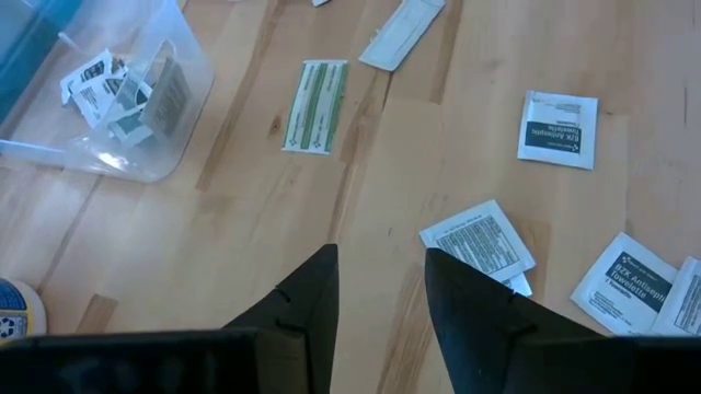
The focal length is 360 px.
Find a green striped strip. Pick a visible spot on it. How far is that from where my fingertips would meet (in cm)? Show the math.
Where the fingertips would meet: pixel (386, 262), depth ≈ 11.0 cm
Green striped strip: pixel (318, 106), depth ≈ 29.1 cm
Ahead = object depth - fingertip depth = 29.1 - 11.0 = 18.1 cm
Right of the fingertips ≈ -3.9 cm
Down from the fingertips ≈ -9.6 cm
Distance = √(ahead² + right² + down²) = √(18.1² + (-3.9)² + (-9.6)²) = 20.9 cm
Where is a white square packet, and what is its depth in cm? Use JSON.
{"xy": [480, 238], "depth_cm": 23.3}
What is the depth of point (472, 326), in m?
0.074
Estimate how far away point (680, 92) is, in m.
0.250
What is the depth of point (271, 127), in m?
0.291
